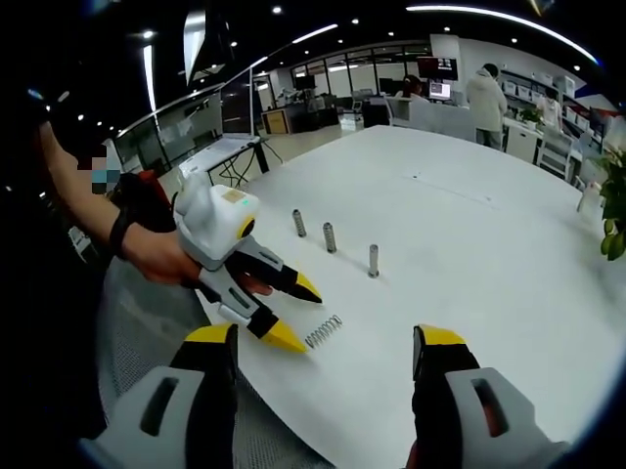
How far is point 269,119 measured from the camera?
15.286 feet

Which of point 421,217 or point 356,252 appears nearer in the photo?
point 356,252

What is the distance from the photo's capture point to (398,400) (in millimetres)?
166

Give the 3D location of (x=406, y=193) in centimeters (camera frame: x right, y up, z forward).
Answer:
(20.5, 10.8, 46.2)

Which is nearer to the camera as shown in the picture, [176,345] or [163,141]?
[176,345]

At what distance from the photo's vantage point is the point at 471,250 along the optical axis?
0.980ft

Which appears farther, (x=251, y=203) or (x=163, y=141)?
(x=163, y=141)

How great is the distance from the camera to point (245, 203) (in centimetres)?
17.8

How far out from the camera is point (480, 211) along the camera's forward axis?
36.8 cm

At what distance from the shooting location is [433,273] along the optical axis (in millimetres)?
286

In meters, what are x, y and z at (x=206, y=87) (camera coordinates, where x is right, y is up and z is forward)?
(-3.284, 4.358, 4.080)

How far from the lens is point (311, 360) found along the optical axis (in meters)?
0.23

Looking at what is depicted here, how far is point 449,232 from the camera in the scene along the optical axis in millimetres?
343

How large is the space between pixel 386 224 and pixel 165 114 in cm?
664.2

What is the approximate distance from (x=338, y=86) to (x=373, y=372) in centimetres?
658.2

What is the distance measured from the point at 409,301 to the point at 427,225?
0.18 metres

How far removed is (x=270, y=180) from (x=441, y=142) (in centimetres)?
76.2

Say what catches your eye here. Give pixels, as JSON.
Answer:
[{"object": "workstation", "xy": [485, 96]}]
